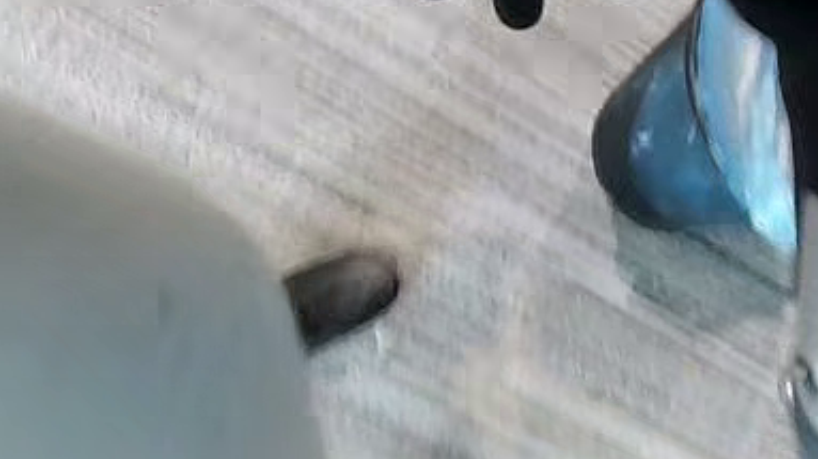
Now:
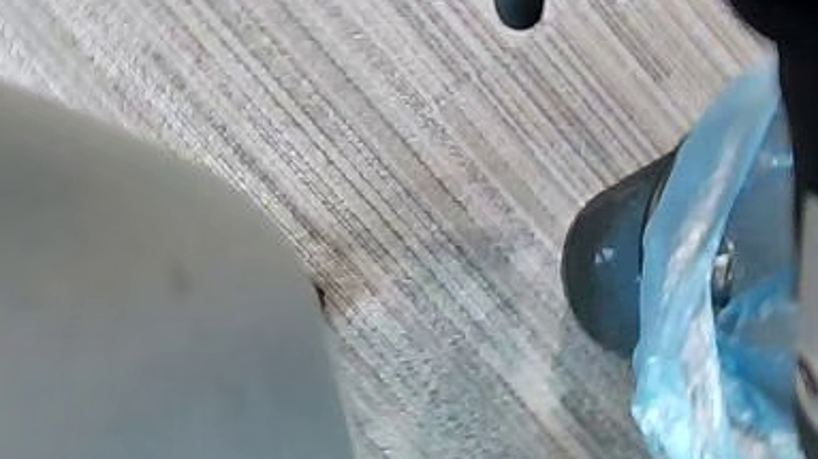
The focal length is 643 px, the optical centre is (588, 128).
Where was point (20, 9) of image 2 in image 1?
[8, 80]
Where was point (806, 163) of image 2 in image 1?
on the gripper
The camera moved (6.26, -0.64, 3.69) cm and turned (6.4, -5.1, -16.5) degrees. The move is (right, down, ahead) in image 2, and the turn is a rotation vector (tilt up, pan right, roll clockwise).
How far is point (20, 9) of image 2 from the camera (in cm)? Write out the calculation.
In image 1: (8, 80)
Lens distortion: small
Corrected for the turn = (8, 80) rotated by (-6.4, 5.1, 16.5) degrees = (135, 10)
Disparity in x = 135 − 20 = 115 px
Pixels from centre = 135 − 588 = -453 px
Depth = (focal length × move right − pixels from centre × move ahead) / disparity = (643 × 6.26 − (-453) × 3.69) / 115 = (4025.18 − (-1671.57)) / 115 = 5696.75 / 115 = 49.5 cm
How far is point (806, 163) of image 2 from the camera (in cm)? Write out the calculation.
In image 1: it moves with the camera, so can't triangulate
Depth ≈ 6.9 cm
